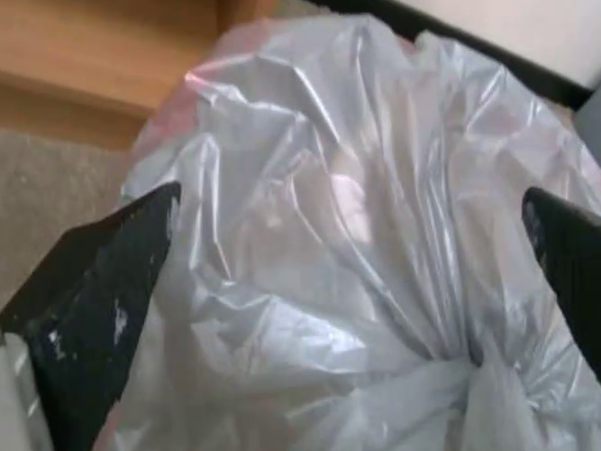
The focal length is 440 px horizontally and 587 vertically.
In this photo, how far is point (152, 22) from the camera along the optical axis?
46.6 cm

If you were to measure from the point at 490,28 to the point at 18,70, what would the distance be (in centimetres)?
73.4

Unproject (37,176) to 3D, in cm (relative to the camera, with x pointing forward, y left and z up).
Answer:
(41.2, 24.4, 3.5)

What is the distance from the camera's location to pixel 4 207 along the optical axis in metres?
0.387

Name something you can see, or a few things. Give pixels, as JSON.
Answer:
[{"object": "crinkled bag", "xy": [335, 258]}]

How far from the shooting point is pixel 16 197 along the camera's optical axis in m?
0.396

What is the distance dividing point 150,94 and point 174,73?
3.5cm

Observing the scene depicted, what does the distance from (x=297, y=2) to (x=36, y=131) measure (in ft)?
1.366

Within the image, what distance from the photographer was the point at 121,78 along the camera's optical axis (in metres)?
0.419

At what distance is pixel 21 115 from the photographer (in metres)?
0.413

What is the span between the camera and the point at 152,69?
0.439 m

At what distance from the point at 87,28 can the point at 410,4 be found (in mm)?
513

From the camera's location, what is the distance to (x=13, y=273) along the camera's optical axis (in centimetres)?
36.8

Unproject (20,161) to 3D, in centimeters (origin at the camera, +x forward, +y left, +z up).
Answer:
(41.2, 26.0, 4.5)

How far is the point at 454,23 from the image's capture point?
761 millimetres
